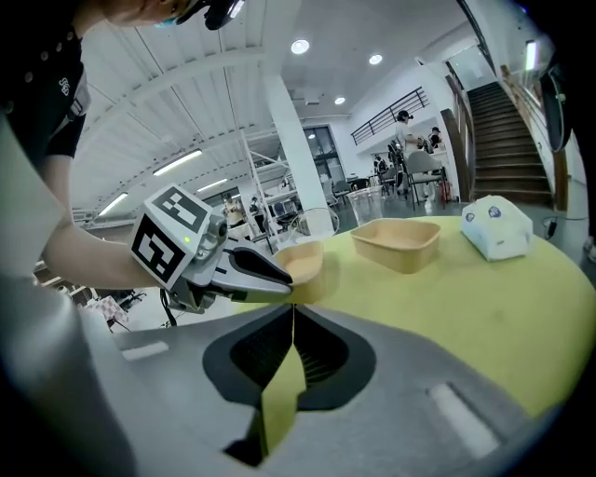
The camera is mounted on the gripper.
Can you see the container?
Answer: yes
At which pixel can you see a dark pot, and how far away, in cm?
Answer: no dark pot in view
